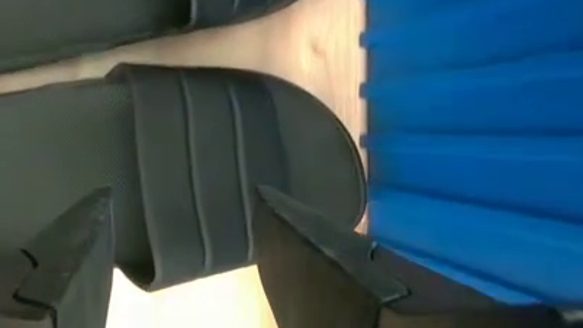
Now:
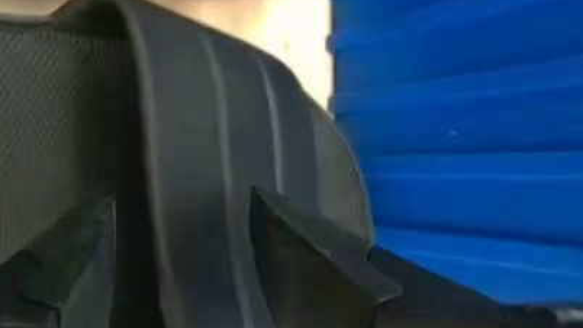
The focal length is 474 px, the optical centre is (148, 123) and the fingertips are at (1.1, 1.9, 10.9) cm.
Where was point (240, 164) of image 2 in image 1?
[205, 164]
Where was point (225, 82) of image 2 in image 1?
[194, 110]
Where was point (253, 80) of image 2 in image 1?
[227, 101]
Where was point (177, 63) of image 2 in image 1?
[161, 102]
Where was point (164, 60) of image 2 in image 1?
[151, 103]
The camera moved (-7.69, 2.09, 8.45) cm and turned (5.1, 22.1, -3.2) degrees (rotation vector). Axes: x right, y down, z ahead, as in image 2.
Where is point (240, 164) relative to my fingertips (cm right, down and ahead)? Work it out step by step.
Match in image 1: (205, 164)
Lens distortion: small
Corrected for the turn = (205, 164) rotated by (-5.1, -22.1, 3.2) degrees = (15, 207)
Parallax in x = 15 − 240 = -225 px
Pixels from centre = 15 − 148 = -133 px
Depth = (focal length × move right − pixels from centre × move ahead) ÷ parallax = (474 × (-7.69) − (-133) × 8.45) ÷ (-225) = (-3645.06 − (-1123.85)) ÷ (-225) = -2521.21 ÷ (-225) = 11.2 cm
Right of the camera = (x − centre x) × depth ÷ focal length = (240 − 148) × 11.2 ÷ 474 = 2.2 cm
Down from the camera = (y − centre y) × depth ÷ focal length = (164 − 123) × 11.2 ÷ 474 = 1.0 cm
From the fingertips = (right, down, depth) − fingertips = (2.2, 1.0, 11.2) − (1.1, 1.9, 10.9) = (1.1, -0.9, 0.3) cm
Between the fingers? maybe
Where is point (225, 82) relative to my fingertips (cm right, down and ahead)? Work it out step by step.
Match in image 1: (194, 110)
Lens distortion: small
Corrected for the turn = (194, 110) rotated by (-5.1, -22.1, 3.2) degrees = (6, 150)
Parallax in x = 6 − 225 = -219 px
Pixels from centre = 6 − 148 = -142 px
Depth = (focal length × move right − pixels from centre × move ahead) ÷ parallax = (474 × (-7.69) − (-142) × 8.45) ÷ (-219) = (-3645.06 − (-1199.9)) ÷ (-219) = -2445.16 ÷ (-219) = 11.2 cm
Right of the camera = (x − centre x) × depth ÷ focal length = (225 − 148) × 11.2 ÷ 474 = 1.8 cm
Down from the camera = (y − centre y) × depth ÷ focal length = (82 − 123) × 11.2 ÷ 474 = -1.0 cm
From the fingertips = (right, down, depth) − fingertips = (1.8, -1.0, 11.2) − (1.1, 1.9, 10.9) = (0.7, -2.9, 0.3) cm
Between the fingers? no
